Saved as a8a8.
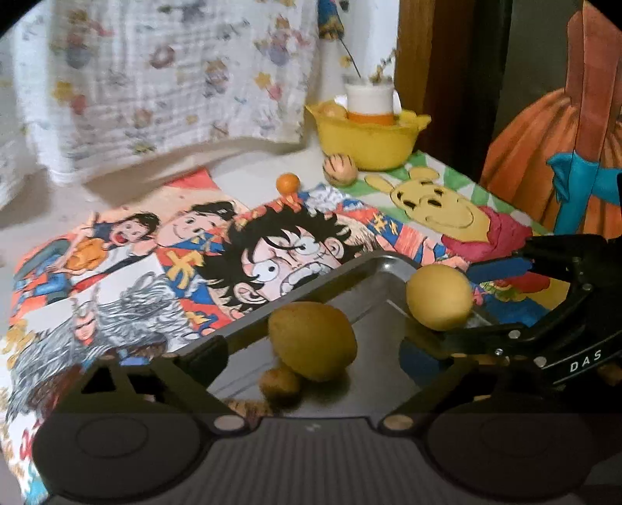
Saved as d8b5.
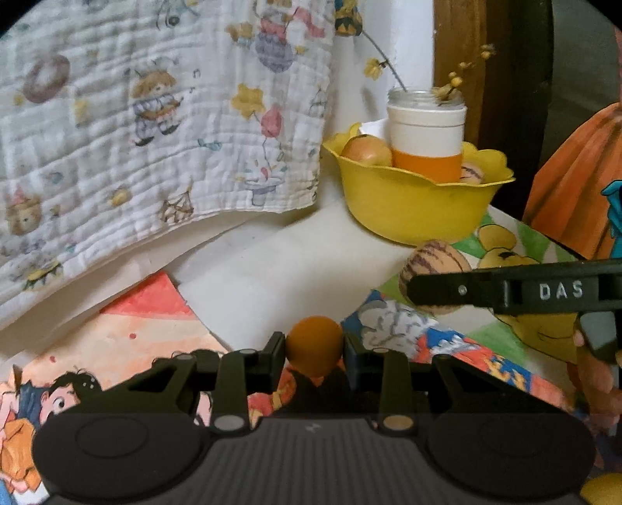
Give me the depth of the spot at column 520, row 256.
about 0.290 meters
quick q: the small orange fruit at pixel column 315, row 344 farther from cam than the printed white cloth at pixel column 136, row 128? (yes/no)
no
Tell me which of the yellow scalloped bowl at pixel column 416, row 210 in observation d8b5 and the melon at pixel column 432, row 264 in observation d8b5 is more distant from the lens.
the yellow scalloped bowl
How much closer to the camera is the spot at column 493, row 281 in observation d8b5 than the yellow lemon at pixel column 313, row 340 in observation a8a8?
0.078 meters
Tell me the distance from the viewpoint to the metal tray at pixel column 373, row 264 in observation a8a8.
about 0.297 meters
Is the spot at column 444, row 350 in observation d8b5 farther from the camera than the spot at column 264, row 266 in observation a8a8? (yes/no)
no
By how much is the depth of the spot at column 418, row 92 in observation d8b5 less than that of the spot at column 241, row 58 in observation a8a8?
0.117 meters
